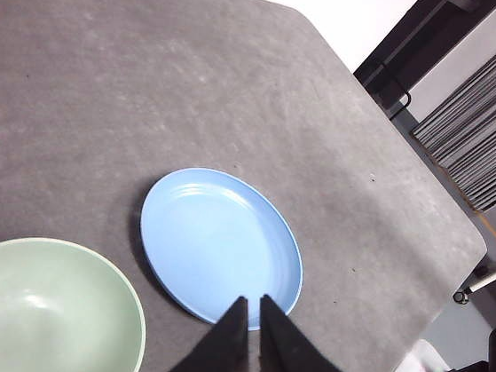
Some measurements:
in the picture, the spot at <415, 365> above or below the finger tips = below
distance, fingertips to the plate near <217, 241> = 0.336 meters
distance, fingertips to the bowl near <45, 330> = 0.254 meters
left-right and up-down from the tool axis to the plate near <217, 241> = left by 0.043 meters, down by 0.122 meters
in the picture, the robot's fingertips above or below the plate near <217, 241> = below
